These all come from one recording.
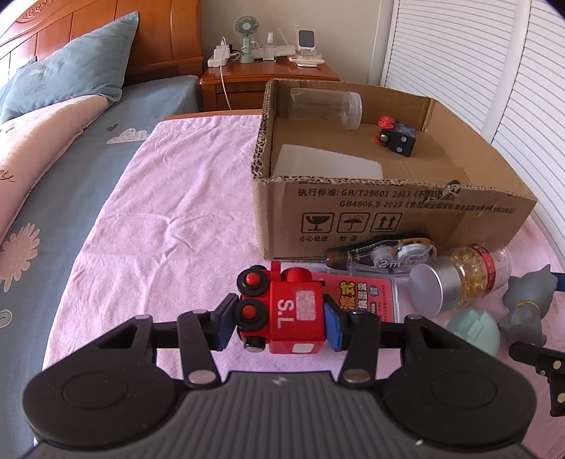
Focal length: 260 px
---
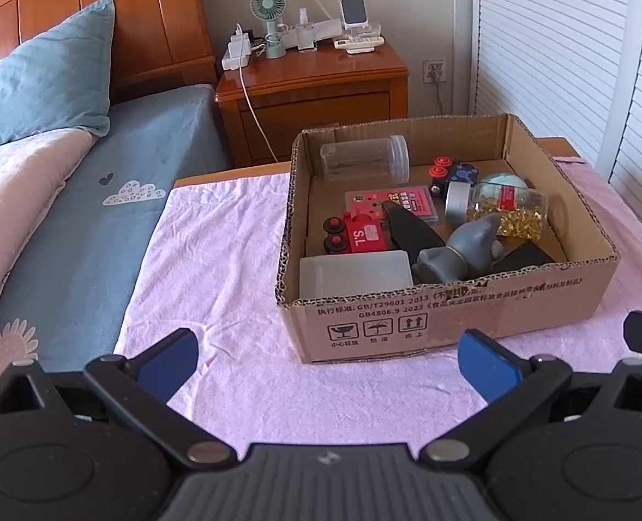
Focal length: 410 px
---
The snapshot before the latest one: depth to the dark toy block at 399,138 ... 277 millimetres
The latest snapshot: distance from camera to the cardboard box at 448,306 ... 260 millimetres
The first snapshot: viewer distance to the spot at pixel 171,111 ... 612 millimetres
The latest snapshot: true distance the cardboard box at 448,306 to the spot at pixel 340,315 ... 72 millimetres
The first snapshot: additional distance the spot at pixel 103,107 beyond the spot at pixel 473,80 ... 116 millimetres
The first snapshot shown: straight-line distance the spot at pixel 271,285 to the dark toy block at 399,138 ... 250 millimetres
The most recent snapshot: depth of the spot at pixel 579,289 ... 254 millimetres
